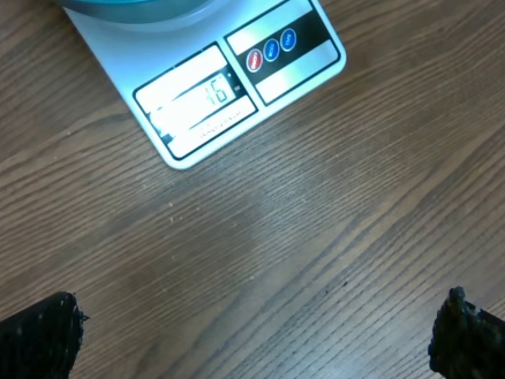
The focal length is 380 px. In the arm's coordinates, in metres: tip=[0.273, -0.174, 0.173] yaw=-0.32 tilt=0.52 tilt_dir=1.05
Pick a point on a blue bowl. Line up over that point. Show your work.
Blue bowl: pixel (156, 8)
Spot straight below the gripper: (234, 240)
Gap right in the picture ≈ -0.047 m
Gap up in the picture ≈ 0.132 m
Picture right, in the arm's axes = (cos(yaw), sin(yaw)) = (cos(-0.32), sin(-0.32)) = (0.949, -0.315)
Picture up, in the arm's axes = (-sin(yaw), cos(yaw)) = (0.315, 0.949)
Move = gap right · picture right + gap up · picture up = -0.047 · (0.949, -0.315) + 0.132 · (0.315, 0.949) = (-0.003, 0.140) m
New position = tip + move = (0.273, -0.174) + (-0.003, 0.140) = (0.270, -0.034) m
Distance to move = √((-0.003)² + 0.140²) = 0.140 m
Already lined up (within 0.02 m)? 0.140 ≥ 0.02, so no
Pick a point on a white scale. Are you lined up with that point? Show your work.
White scale: pixel (208, 68)
Spot straight below the gripper: (234, 240)
Gap right in the picture ≈ -0.021 m
Gap up in the picture ≈ 0.121 m
Picture right, in the arm's axes = (cos(yaw), sin(yaw)) = (cos(-0.32), sin(-0.32)) = (0.949, -0.315)
Picture up, in the arm's axes = (-sin(yaw), cos(yaw)) = (0.315, 0.949)
Move = gap right · picture right + gap up · picture up = -0.021 · (0.949, -0.315) + 0.121 · (0.315, 0.949) = (0.018, 0.121) m
New position = tip + move = (0.273, -0.174) + (0.018, 0.121) = (0.291, -0.053) m
Distance to move = √(0.018² + 0.121²) = 0.122 m
Lined up (within 0.02 m)? 0.122 ≥ 0.02, so no
